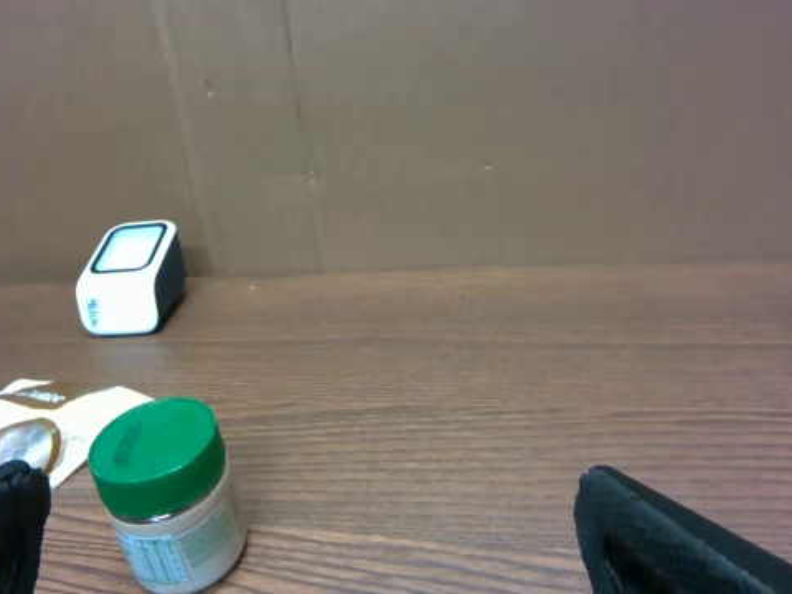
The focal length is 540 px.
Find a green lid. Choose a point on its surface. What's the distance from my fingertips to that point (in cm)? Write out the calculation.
Where the fingertips would meet: at (320, 491), depth ≈ 9.5 cm
Green lid: at (155, 454), depth ≈ 26.3 cm
Ahead = object depth - fingertip depth = 26.3 - 9.5 = 16.8 cm
Right of the fingertips ≈ -8.2 cm
Down from the fingertips ≈ 4.4 cm
Total distance = √(ahead² + right² + down²) = √(16.8² + (-8.2)² + 4.4²) = 19.2 cm
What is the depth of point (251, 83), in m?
0.582
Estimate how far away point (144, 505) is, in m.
0.252
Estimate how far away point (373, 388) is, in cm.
43.3
